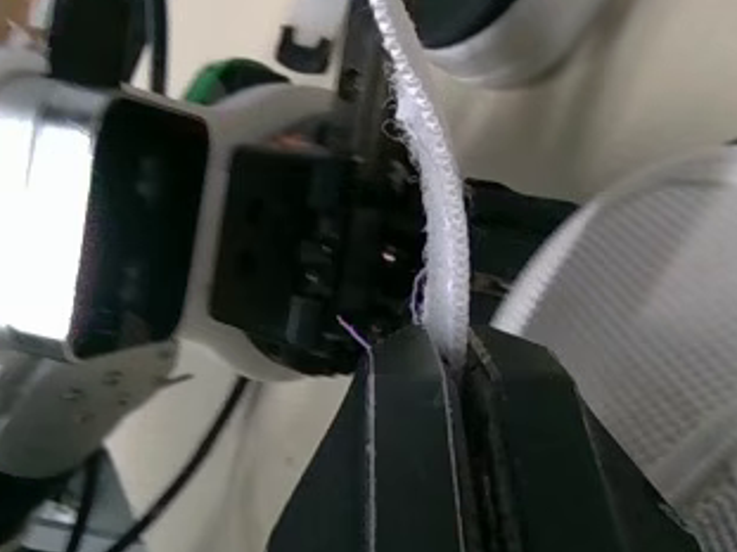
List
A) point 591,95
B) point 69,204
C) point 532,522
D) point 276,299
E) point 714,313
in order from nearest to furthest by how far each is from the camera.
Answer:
point 532,522 < point 714,313 < point 69,204 < point 276,299 < point 591,95

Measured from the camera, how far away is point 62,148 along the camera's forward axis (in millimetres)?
133

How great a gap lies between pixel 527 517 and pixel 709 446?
3.5 centimetres

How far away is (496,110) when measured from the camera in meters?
0.259

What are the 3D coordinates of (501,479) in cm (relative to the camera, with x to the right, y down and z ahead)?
(1.0, 1.5, 6.8)

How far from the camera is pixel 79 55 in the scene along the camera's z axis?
5.69 inches

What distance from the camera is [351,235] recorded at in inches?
6.60

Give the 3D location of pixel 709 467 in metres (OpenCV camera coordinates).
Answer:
(0.033, 0.019, 0.089)

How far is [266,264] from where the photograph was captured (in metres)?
0.174

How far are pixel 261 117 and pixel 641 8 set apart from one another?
0.329ft

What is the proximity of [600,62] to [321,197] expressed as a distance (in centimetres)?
9.7

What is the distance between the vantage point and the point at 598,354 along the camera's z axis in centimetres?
11.1

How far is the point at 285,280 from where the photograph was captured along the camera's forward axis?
17.3 centimetres

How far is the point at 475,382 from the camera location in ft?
0.276

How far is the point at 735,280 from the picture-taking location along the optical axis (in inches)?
4.13

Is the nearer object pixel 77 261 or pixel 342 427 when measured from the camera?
pixel 342 427

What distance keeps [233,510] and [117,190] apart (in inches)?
7.64

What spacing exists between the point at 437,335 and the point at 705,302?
0.034 meters

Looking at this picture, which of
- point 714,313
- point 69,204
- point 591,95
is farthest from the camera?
point 591,95

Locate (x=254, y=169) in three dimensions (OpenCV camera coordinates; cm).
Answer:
(-2.1, -1.9, 17.3)

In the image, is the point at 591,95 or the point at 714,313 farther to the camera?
the point at 591,95

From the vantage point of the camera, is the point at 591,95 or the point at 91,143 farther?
the point at 591,95
